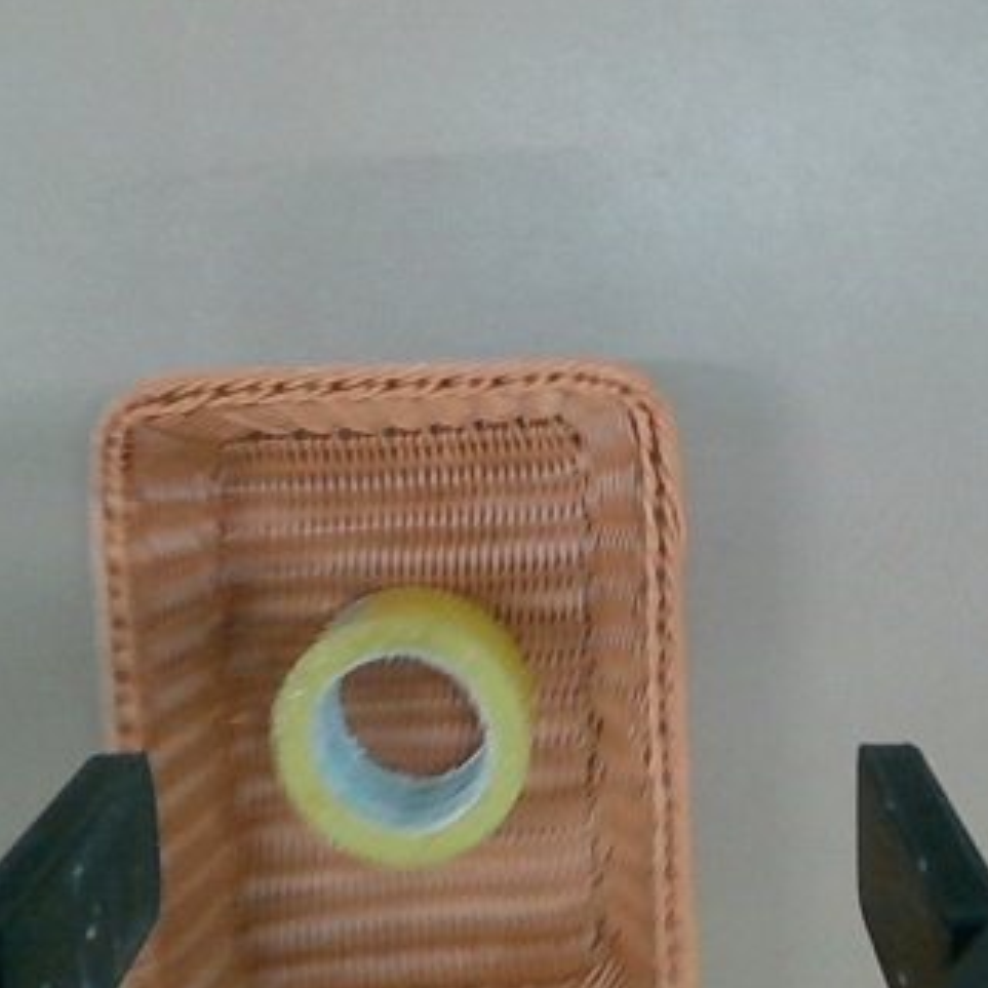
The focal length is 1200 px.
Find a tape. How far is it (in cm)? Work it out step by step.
Location: (410, 623)
Edge pixels: (313, 827), (506, 633)
Span in pixels = sqrt((506 - 313)^2 + (827 - 633)^2) = 274 px
Physical span ≈ 11.5 cm
Distance = focal length * physical span / span in pixels = 1200 * 11.5 / 274 = 50.4 cm
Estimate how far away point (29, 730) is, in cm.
55.9
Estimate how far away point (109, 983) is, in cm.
13.5
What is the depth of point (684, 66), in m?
0.545
